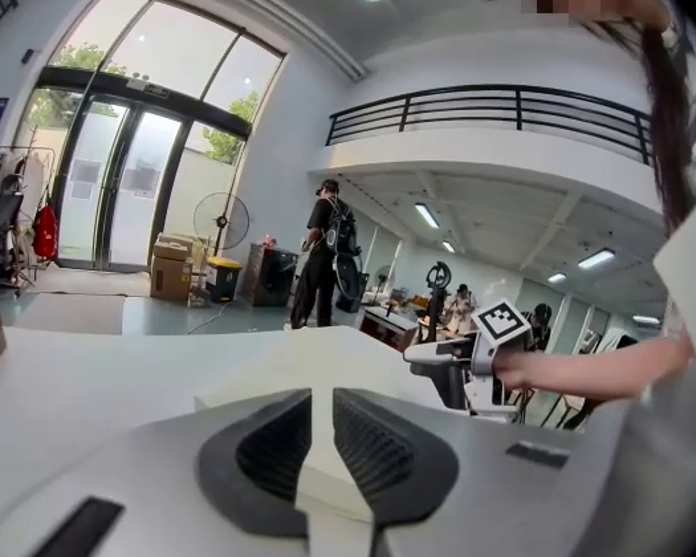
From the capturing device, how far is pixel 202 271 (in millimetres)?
2039

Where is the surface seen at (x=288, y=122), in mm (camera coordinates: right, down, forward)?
(-927, -2660, 2816)

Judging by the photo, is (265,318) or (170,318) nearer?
(170,318)

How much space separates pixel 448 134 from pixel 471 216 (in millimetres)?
2151

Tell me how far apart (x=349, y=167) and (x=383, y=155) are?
2.093 ft

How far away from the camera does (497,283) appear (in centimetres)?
507.5

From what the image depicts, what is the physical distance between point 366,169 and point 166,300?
3188 millimetres

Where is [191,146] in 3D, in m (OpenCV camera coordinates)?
(-2.179, -1.974, 2.080)

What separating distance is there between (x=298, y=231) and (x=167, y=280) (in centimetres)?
234.2

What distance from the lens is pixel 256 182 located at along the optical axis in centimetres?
277.6

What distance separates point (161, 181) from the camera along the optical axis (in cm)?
190.7

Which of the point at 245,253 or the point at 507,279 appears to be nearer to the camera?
the point at 245,253

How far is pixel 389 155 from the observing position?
94.37 inches

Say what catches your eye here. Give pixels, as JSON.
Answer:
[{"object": "cream board", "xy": [362, 371]}]

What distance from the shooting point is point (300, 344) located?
494 millimetres

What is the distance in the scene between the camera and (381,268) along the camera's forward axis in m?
6.005

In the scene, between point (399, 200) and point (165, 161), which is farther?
point (399, 200)

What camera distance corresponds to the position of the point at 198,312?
1.797m
